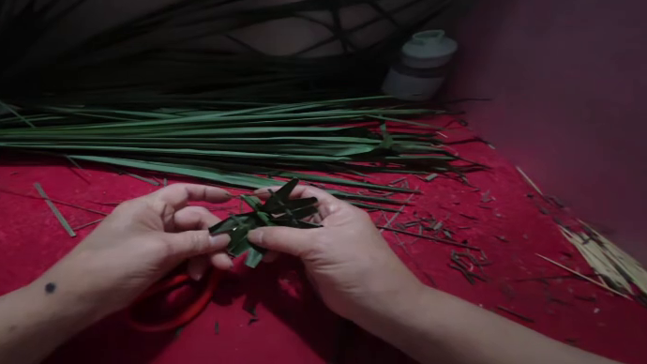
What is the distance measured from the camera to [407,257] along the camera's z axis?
28.6 cm

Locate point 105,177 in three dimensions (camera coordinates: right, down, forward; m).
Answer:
(-0.248, -0.006, 0.294)

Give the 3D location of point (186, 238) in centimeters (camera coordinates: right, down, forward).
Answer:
(-8.9, 5.0, 18.1)

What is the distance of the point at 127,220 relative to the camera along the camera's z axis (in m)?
0.157

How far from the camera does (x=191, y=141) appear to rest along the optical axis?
33.0 centimetres

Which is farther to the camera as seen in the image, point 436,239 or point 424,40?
point 424,40

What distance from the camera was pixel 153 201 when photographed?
17.6 cm

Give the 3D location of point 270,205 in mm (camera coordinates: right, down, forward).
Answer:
(-39, 23, 216)

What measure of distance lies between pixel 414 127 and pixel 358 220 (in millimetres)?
289

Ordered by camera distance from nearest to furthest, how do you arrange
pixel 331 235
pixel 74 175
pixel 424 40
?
pixel 331 235 < pixel 74 175 < pixel 424 40

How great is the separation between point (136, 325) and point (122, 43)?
446mm

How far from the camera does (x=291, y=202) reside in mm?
214

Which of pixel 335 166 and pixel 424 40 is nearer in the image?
pixel 335 166

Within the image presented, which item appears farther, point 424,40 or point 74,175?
point 424,40

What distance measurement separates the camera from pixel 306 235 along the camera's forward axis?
0.186 m

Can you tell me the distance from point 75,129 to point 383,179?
38.5cm

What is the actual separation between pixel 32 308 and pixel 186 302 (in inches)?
4.12

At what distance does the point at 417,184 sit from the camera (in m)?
0.363

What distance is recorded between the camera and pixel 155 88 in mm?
393

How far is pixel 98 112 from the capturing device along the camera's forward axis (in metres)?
0.339

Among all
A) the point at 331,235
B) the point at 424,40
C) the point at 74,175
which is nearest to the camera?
the point at 331,235

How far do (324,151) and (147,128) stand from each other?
223mm

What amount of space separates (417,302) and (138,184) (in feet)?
0.947
